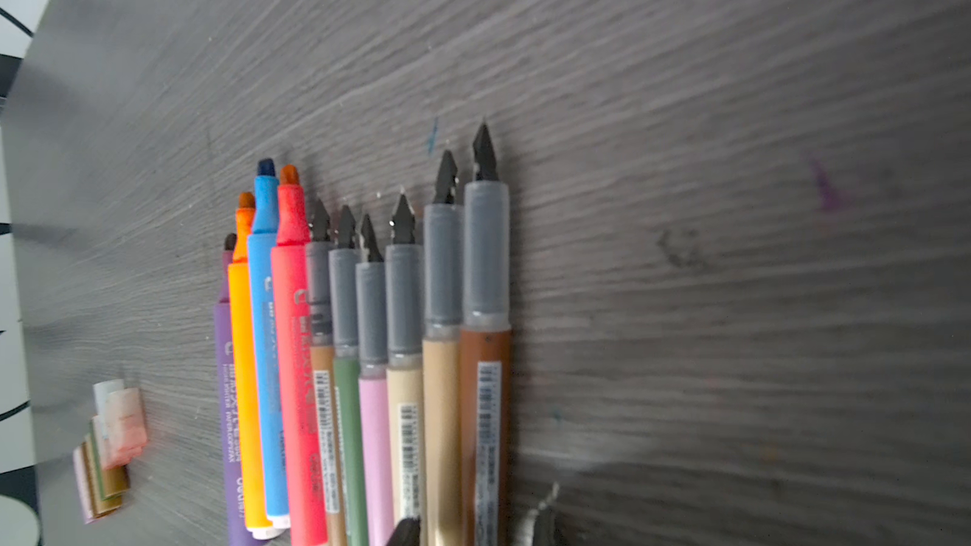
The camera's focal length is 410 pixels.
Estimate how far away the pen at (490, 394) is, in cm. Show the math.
Physical span ≈ 1.2 cm
Edge pixels: (460, 394), (508, 395)
Span in the image = √((508 - 460)² + (395 - 394)²) = 48 px
Distance = focal length · physical span / span in the image = 410 · 1.2 / 48 = 10.2 cm
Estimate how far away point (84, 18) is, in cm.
29.8
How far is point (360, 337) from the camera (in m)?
0.117
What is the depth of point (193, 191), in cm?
20.4
